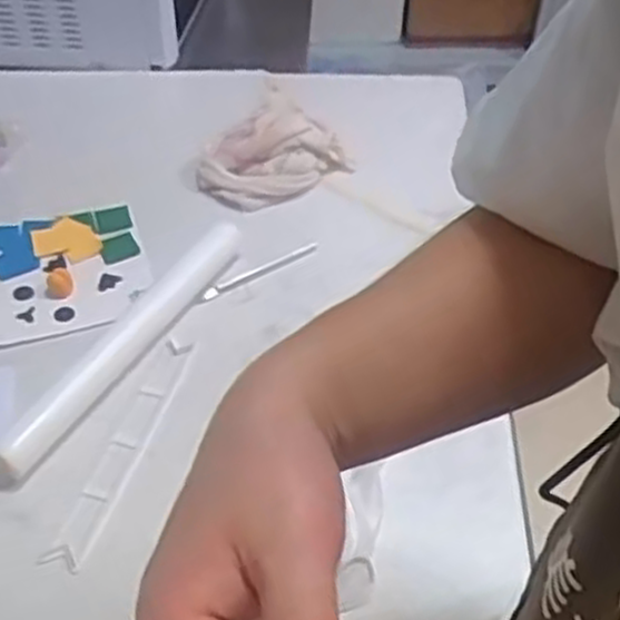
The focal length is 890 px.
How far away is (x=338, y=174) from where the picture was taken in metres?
1.002

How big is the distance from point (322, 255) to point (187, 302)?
152 mm

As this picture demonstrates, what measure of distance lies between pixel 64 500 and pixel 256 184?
423 millimetres

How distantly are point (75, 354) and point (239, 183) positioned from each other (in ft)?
0.900

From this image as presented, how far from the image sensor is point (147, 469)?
0.733 metres

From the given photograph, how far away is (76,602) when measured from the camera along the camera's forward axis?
2.113 feet

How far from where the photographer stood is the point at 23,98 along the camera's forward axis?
113.0 cm

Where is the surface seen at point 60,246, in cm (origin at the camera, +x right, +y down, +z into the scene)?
(-26.3, -6.5, 93.1)

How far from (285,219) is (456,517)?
40.2 cm

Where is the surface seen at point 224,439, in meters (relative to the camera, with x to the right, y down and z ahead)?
(-0.031, 0.047, 0.316)

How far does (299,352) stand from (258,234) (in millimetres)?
590

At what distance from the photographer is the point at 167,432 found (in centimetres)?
75.8

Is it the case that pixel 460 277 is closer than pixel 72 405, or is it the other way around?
pixel 460 277

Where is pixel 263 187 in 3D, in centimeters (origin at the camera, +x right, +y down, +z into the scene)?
(-5.2, -13.0, 97.3)

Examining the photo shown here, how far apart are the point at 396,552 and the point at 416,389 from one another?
0.339m

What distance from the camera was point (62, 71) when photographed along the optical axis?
1.160m

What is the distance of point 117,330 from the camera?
840mm

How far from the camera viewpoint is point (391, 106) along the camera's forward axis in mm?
1059

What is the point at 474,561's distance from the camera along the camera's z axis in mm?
671
